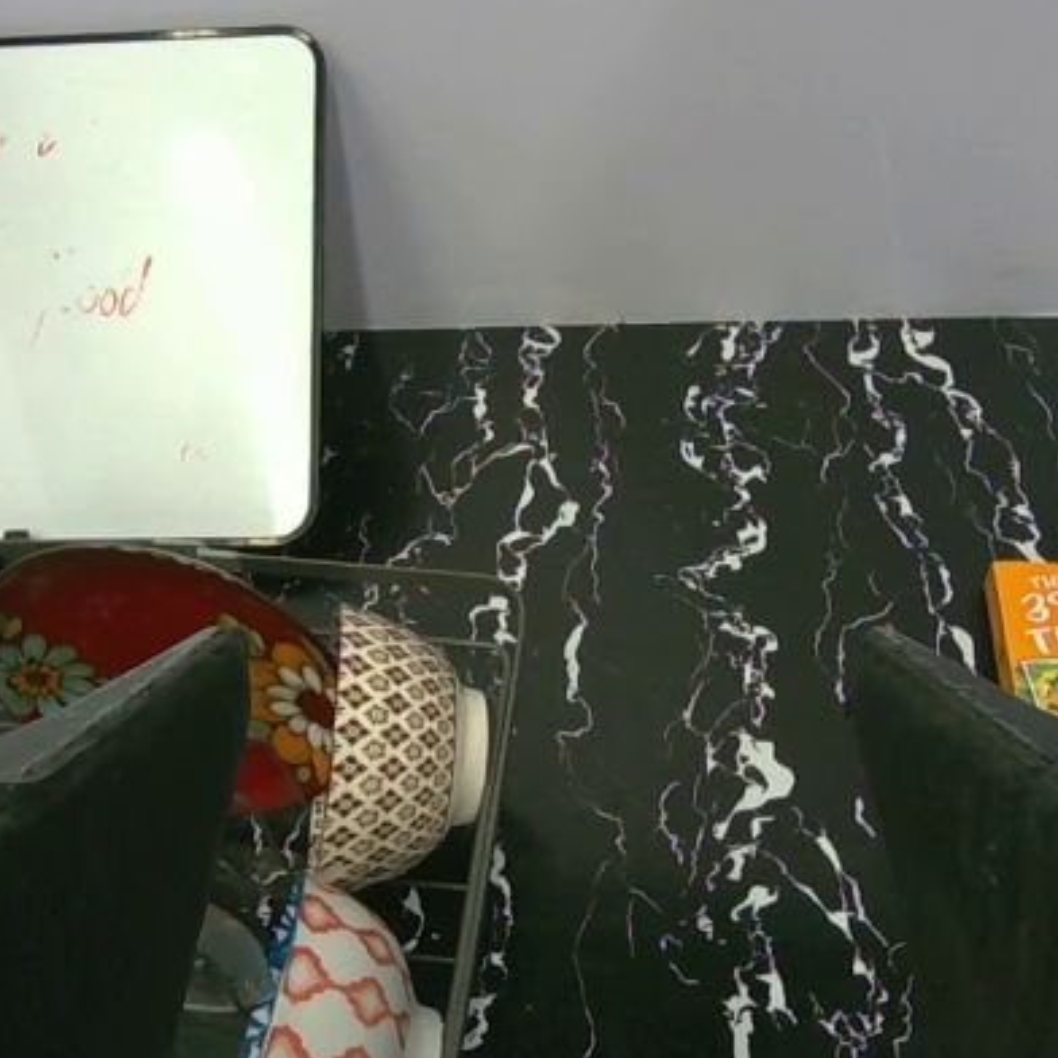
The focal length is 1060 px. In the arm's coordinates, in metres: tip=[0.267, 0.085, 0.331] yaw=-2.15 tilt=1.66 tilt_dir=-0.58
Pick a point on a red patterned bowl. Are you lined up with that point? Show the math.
Red patterned bowl: pixel (74, 614)
Going straight down, the gripper lands: below the image
Gap right in the image ≈ -0.206 m
Gap up in the image ≈ 0.181 m
Image right, in the arm's axes = (cos(yaw), sin(yaw)) = (cos(-2.15), sin(-2.15)) = (-0.547, -0.837)
Image up, in the arm's axes = (-sin(yaw), cos(yaw)) = (0.837, -0.547)
Move = gap right × image right + gap up × image up = -0.206 × (-0.547, -0.837) + 0.181 × (0.837, -0.547) = (0.264, 0.073) m
Target = tip + move = (0.267, 0.085) + (0.264, 0.073) = (0.531, 0.158) m
Length of the move = √(0.264² + 0.073²) = 0.274 m
Lined up (within 0.02 m)? 0.274 ≥ 0.02, so no
